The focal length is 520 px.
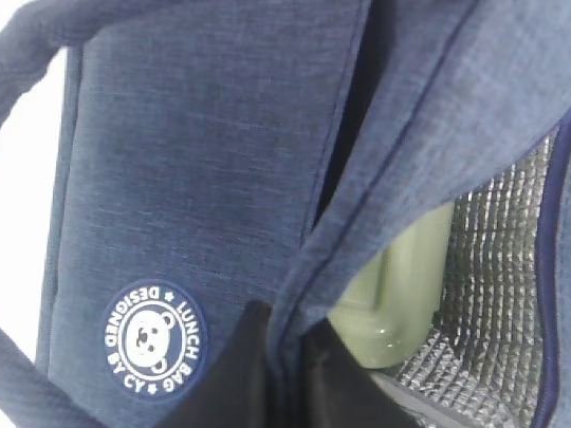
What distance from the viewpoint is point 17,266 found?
235 mm

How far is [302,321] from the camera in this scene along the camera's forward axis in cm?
10.4

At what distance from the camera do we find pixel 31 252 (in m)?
0.238

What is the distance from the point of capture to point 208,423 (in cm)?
7.2

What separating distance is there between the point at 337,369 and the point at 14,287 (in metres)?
0.197

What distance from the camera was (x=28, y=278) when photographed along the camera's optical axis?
23.7 centimetres

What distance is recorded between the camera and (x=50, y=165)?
0.797 feet

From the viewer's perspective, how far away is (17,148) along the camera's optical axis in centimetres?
23.3

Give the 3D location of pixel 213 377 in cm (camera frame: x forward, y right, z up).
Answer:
(8.7, -1.2, -2.7)

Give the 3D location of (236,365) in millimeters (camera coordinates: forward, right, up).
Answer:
(89, -8, -26)

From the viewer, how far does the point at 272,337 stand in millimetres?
99

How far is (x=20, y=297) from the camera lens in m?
0.236

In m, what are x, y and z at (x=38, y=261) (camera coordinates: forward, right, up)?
(0.240, -0.114, -0.022)
